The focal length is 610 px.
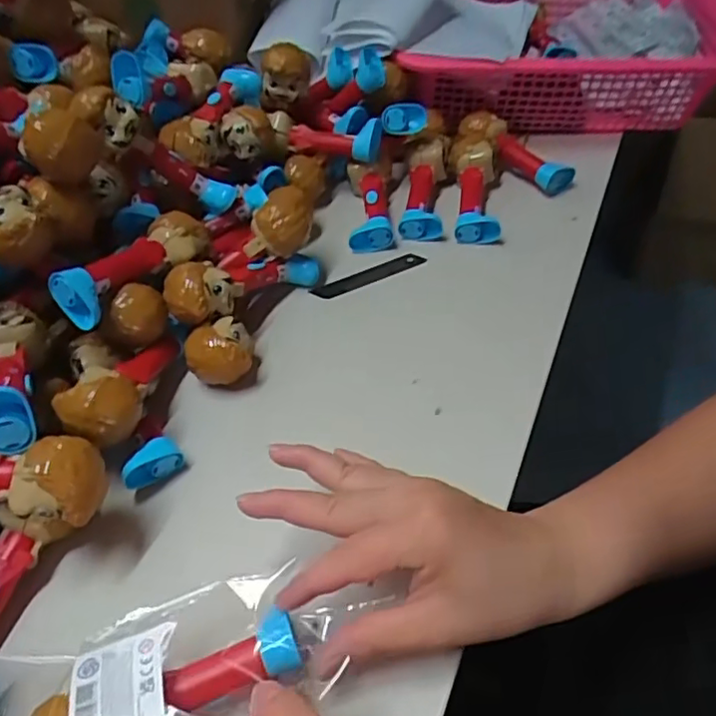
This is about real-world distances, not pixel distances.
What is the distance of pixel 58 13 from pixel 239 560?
1.395 ft

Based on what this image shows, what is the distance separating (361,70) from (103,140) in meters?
0.27

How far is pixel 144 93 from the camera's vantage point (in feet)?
1.59

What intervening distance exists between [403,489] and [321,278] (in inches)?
10.22

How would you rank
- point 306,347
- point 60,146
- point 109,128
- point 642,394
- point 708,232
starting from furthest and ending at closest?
1. point 642,394
2. point 708,232
3. point 306,347
4. point 109,128
5. point 60,146

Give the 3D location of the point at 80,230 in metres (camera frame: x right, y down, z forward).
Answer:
(-0.192, -0.088, 0.423)

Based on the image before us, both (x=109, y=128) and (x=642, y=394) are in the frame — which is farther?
(x=642, y=394)

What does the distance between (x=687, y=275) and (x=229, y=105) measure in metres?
1.34

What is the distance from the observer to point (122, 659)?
0.28 meters

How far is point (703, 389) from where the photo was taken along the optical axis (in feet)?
5.47

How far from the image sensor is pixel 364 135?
554 millimetres

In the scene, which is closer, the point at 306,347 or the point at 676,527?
the point at 676,527

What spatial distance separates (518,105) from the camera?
62.2 centimetres

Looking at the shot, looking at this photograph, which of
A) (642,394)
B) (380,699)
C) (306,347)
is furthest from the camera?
(642,394)

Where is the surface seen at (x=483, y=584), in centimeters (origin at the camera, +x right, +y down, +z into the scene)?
(5.5, 10.0, 27.1)

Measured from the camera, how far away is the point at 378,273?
1.692 feet

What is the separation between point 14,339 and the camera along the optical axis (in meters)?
0.38

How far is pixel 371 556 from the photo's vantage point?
27.9 centimetres

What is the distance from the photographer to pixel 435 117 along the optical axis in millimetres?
636

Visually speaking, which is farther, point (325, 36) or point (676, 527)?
point (325, 36)

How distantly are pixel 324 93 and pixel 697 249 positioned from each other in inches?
47.18

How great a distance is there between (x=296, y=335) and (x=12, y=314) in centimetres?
21.0

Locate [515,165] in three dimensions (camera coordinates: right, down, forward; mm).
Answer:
(152, -187, 593)
